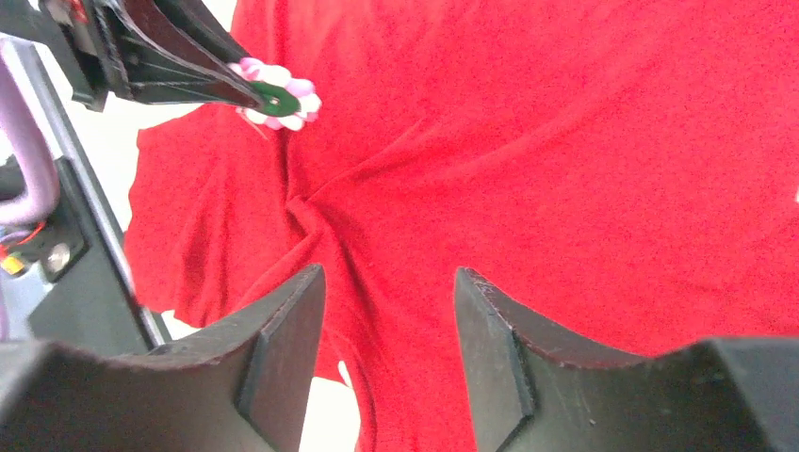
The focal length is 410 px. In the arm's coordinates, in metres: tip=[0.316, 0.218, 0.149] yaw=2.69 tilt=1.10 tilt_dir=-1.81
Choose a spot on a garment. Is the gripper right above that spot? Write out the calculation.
Garment: at (550, 141)
Where the gripper would land: (469, 288)
Gap right in the picture ≈ 0.058 m
Gap up in the picture ≈ 0.096 m
Picture right, in the arm's axes = (cos(yaw), sin(yaw)) = (cos(2.69), sin(2.69)) = (-0.900, 0.436)
Picture up, in the arm's axes = (-sin(yaw), cos(yaw)) = (-0.436, -0.900)
Move = gap right · picture right + gap up · picture up = 0.058 · (-0.900, 0.436) + 0.096 · (-0.436, -0.900) = (-0.094, -0.061) m
New position = tip + move = (0.316, 0.218) + (-0.094, -0.061) = (0.222, 0.157) m
Distance to move = √((-0.094)² + (-0.061)²) = 0.112 m
Lined up (within 0.02 m)? 0.112 ≥ 0.02, so no
